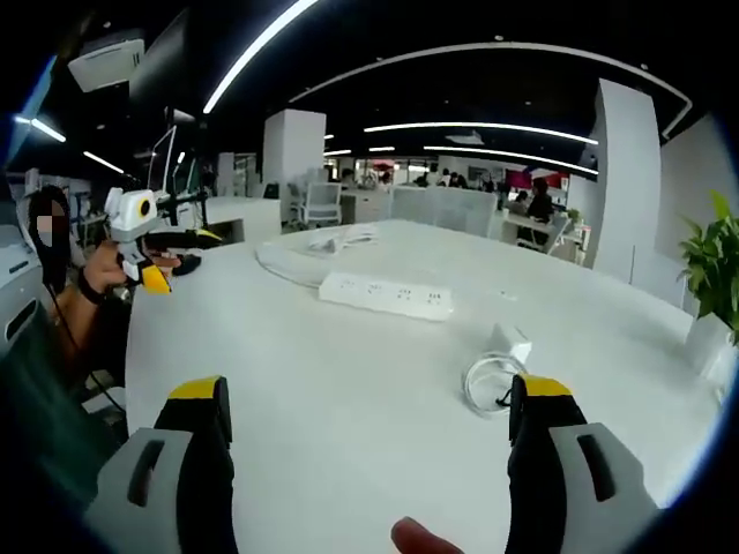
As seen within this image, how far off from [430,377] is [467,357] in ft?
0.202

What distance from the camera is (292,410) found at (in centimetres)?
18.6

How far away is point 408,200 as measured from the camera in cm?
178.0

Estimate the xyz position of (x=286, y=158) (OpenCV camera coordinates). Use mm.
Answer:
(-1648, -2356, 4281)

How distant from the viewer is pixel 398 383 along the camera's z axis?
22.7 cm

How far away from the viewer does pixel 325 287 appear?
15.01 inches

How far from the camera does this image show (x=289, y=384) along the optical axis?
0.215 m

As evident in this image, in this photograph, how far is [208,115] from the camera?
351.1 cm

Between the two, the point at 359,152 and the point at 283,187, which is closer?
the point at 283,187

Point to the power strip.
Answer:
(386, 296)

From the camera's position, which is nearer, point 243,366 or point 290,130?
point 243,366

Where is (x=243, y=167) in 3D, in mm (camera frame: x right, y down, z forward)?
(-2847, -2448, 4582)

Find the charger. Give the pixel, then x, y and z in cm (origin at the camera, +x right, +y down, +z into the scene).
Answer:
(509, 343), at (15.8, 7.5, 23.5)

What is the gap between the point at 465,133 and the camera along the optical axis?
173.37 inches

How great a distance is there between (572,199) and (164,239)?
15.891 feet

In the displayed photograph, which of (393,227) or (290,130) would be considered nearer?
(393,227)

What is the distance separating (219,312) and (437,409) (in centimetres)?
32.5

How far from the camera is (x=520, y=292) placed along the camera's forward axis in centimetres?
44.7

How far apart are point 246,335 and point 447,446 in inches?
10.33
